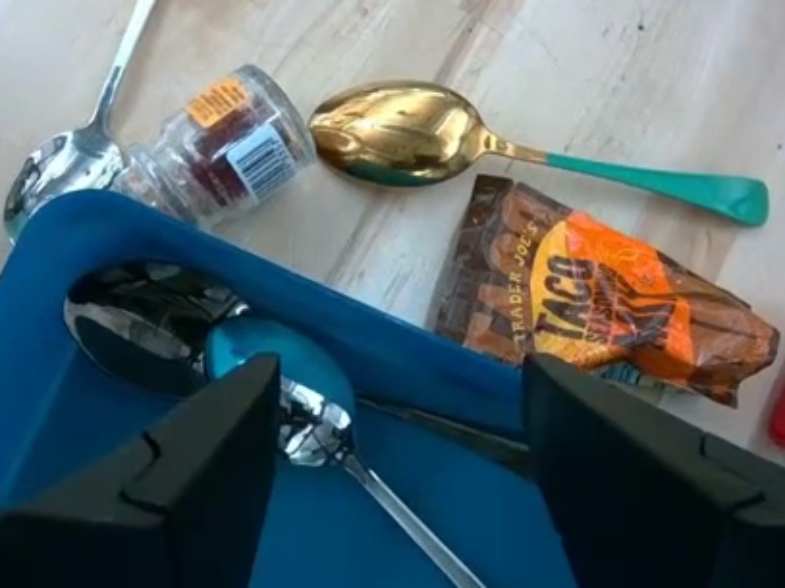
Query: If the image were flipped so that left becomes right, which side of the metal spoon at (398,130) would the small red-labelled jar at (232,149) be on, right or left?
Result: right
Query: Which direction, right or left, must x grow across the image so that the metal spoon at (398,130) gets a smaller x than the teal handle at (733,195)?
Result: right
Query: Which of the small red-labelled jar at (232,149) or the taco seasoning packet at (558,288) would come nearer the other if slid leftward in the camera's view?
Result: the taco seasoning packet
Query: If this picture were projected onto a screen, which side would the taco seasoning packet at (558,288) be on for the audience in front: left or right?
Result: right
